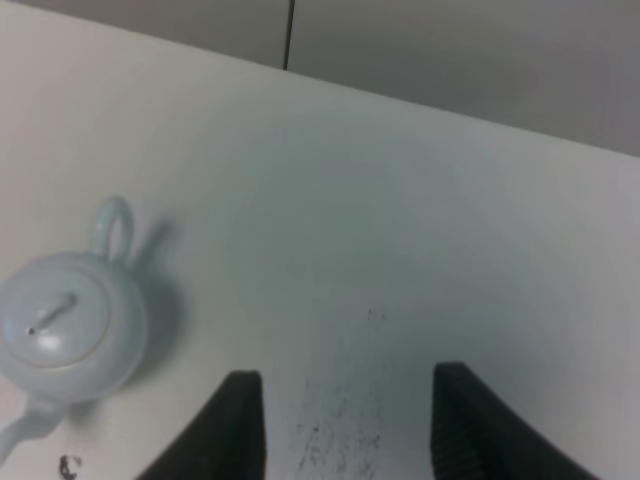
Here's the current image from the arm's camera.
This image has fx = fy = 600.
**How far does the teapot seen at (71,325) sit from the gripper fingertips? Report lengths in mm.**
183 mm.

